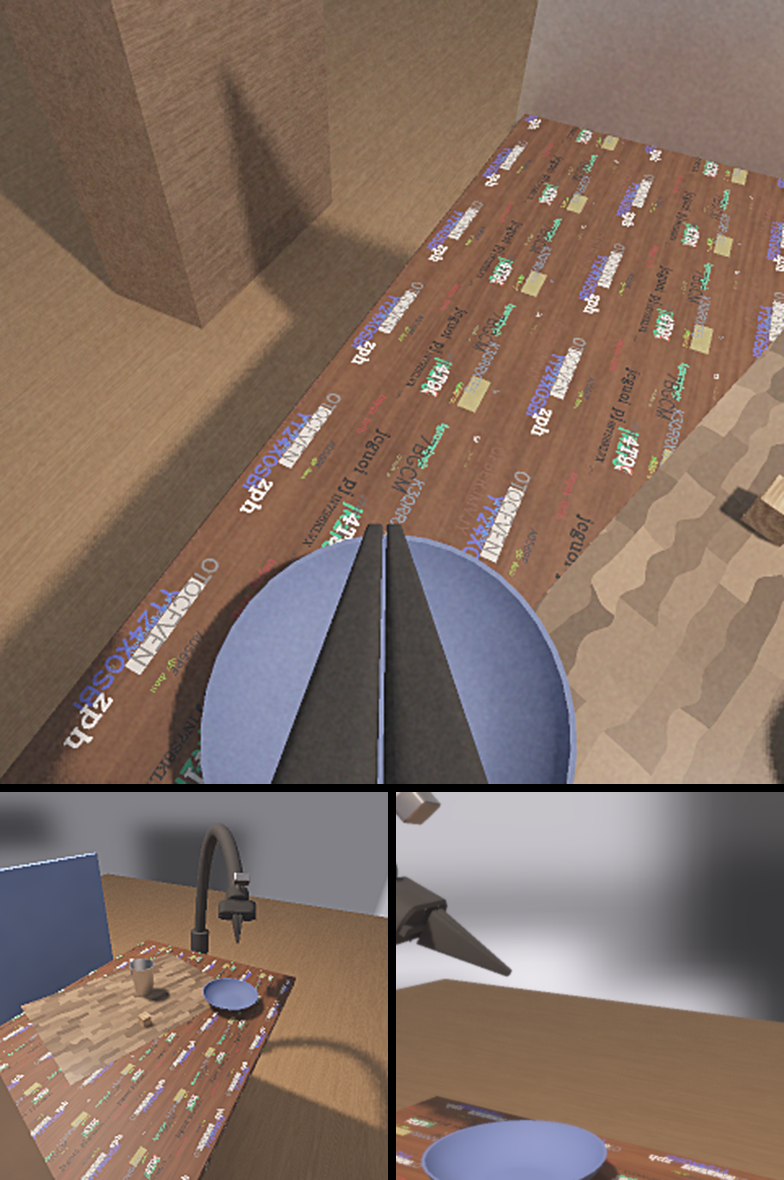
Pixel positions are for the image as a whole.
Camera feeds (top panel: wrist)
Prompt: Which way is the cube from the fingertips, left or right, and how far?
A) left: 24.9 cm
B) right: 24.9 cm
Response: B

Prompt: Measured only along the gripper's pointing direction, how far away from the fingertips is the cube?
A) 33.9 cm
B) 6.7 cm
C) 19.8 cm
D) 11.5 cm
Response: C

